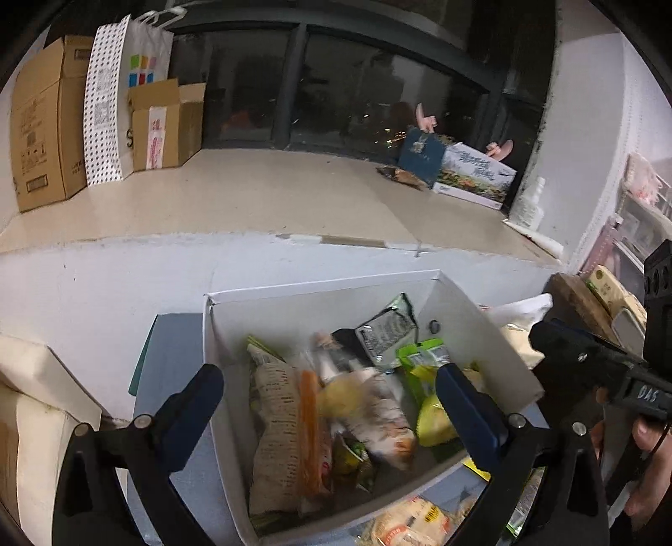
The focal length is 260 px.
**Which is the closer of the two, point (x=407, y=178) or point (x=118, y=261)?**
Point (x=118, y=261).

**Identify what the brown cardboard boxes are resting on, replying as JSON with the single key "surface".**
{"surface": "window ledge"}

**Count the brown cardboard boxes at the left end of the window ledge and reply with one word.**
Two

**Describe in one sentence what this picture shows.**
A gripper with two black fingers is held over an open white box of packaged snacks, below a window ledge with boxes and a bag on it.

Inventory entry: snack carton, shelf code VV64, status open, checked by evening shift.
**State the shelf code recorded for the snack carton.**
VV64

